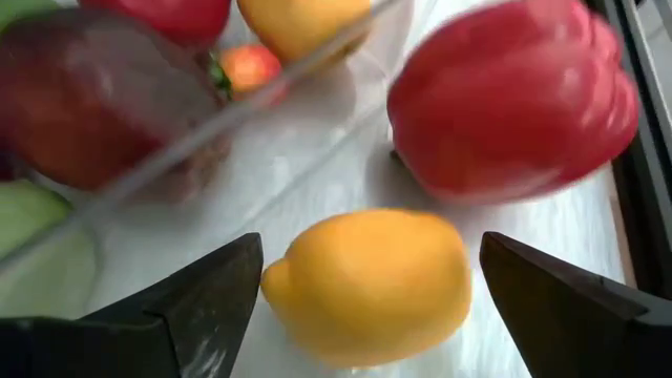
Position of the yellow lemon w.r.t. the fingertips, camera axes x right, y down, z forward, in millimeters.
[-3, 7, -17]
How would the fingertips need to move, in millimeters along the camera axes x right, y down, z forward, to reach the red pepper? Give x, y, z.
[45, -47, -1]
